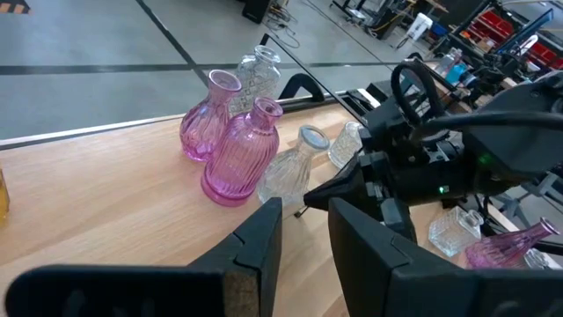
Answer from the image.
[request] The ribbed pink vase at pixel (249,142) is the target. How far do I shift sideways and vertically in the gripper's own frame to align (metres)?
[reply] 0.045 m to the left and 0.025 m down.
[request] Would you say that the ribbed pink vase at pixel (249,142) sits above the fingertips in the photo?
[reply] Yes.
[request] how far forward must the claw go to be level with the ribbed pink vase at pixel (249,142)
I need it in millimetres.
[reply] 181 mm.
